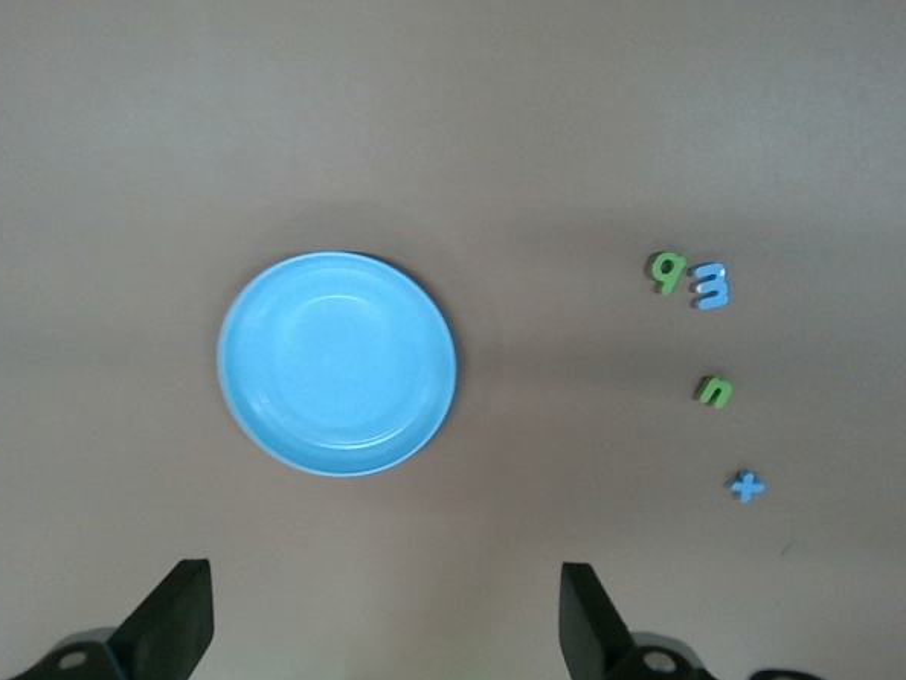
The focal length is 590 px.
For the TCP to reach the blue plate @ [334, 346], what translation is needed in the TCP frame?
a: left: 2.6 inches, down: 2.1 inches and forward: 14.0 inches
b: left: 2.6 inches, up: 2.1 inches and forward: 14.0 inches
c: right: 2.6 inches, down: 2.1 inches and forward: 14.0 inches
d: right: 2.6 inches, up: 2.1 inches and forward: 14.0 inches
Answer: b: left: 2.6 inches, up: 2.1 inches and forward: 14.0 inches
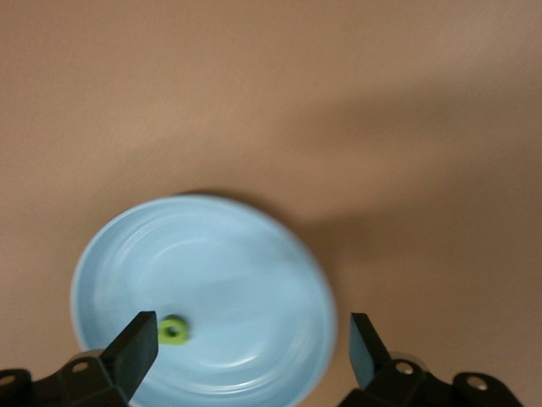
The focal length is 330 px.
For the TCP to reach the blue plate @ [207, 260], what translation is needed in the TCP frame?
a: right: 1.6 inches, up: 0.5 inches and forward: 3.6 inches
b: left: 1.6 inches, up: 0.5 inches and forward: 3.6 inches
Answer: b: left: 1.6 inches, up: 0.5 inches and forward: 3.6 inches
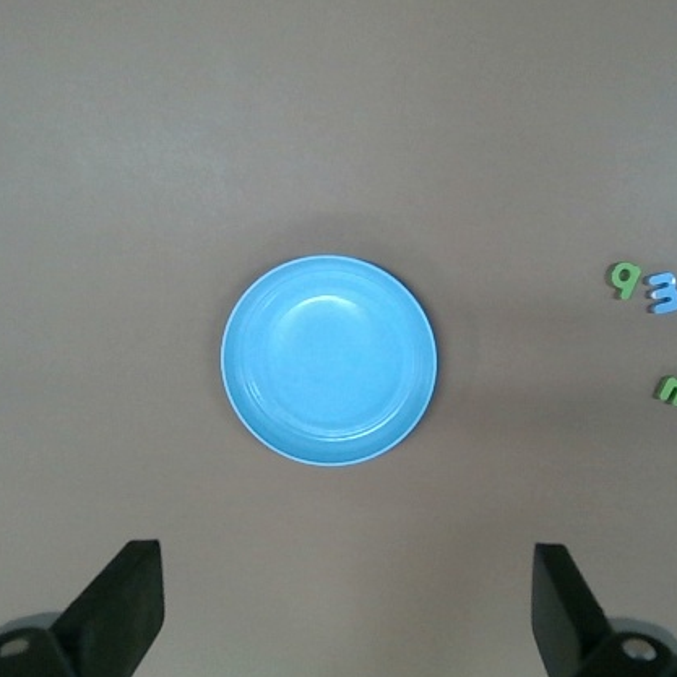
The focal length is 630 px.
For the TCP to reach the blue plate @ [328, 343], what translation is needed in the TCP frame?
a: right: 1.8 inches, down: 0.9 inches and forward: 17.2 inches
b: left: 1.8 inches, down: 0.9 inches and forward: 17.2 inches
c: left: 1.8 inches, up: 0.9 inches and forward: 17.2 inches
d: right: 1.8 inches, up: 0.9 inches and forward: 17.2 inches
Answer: c: left: 1.8 inches, up: 0.9 inches and forward: 17.2 inches
